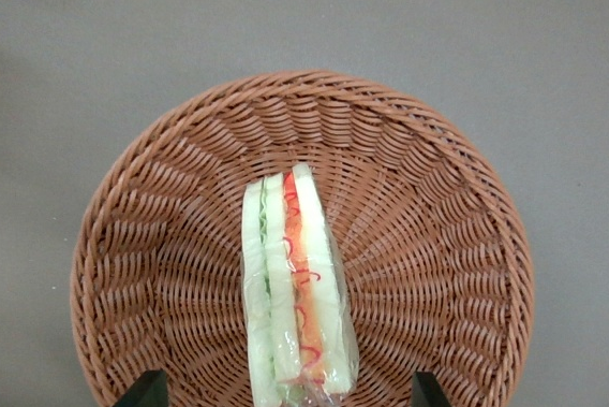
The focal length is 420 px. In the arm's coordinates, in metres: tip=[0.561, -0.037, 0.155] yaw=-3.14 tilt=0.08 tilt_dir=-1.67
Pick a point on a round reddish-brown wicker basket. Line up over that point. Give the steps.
Round reddish-brown wicker basket: pixel (138, 219)
Where the gripper would land: (297, 348)
Error right in the image ≈ -0.109 m
Error up in the image ≈ 0.060 m
Image right, in the arm's axes = (cos(yaw), sin(yaw)) = (cos(-3.14), sin(-3.14)) = (-1.000, -0.002)
Image up, in the arm's axes = (-sin(yaw), cos(yaw)) = (0.002, -1.000)
Move = error right × image right + error up × image up = -0.109 × (-1.000, -0.002) + 0.060 × (0.002, -1.000) = (0.109, -0.060) m
New position = tip + move = (0.561, -0.037) + (0.109, -0.060) = (0.670, -0.097) m
Distance to move = √(0.109² + (-0.060)²) = 0.124 m
Already lined up (within 0.02 m)? 0.124 ≥ 0.02, so no
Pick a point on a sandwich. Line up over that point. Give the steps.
Sandwich: pixel (295, 304)
Where the gripper would land: (297, 348)
Error right in the image ≈ -0.001 m
Error up in the image ≈ 0.018 m
Image right, in the arm's axes = (cos(yaw), sin(yaw)) = (cos(-3.14), sin(-3.14)) = (-1.000, -0.002)
Image up, in the arm's axes = (-sin(yaw), cos(yaw)) = (0.002, -1.000)
Move = error right × image right + error up × image up = -0.001 × (-1.000, -0.002) + 0.018 × (0.002, -1.000) = (0.001, -0.018) m
New position = tip + move = (0.561, -0.037) + (0.001, -0.018) = (0.562, -0.055) m
Distance to move = √(0.001² + (-0.018)²) = 0.018 m
Already lined up (within 0.02 m)? 0.018 < 0.02, so yes
